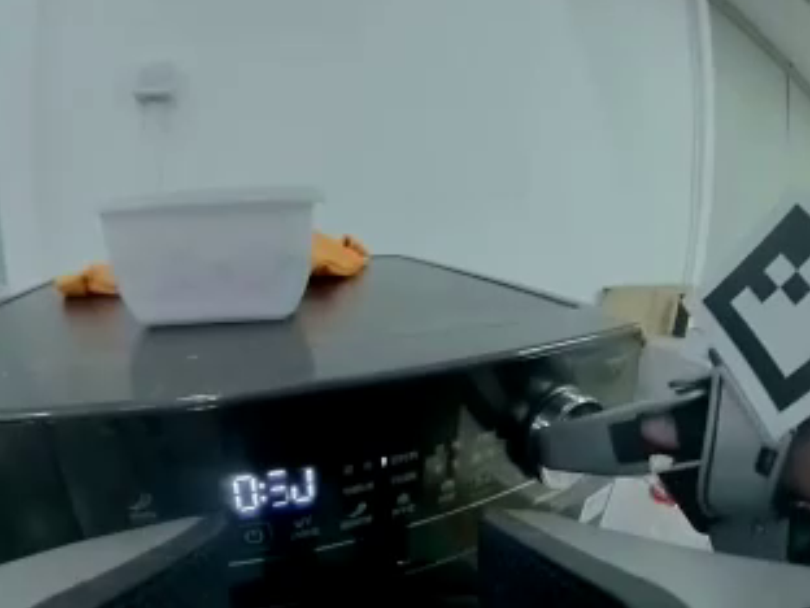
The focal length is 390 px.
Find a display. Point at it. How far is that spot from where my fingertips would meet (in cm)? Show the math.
Where the fingertips would meet: pixel (389, 500), depth ≈ 11.0 cm
Display: pixel (268, 489), depth ≈ 17.9 cm
Ahead = object depth - fingertip depth = 17.9 - 11.0 = 6.9 cm
Right of the fingertips ≈ -5.4 cm
Down from the fingertips ≈ 2.9 cm
Total distance = √(ahead² + right² + down²) = √(6.9² + (-5.4)² + 2.9²) = 9.2 cm
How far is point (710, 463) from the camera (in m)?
0.122
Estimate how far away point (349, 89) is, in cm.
86.1
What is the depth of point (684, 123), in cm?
125.2
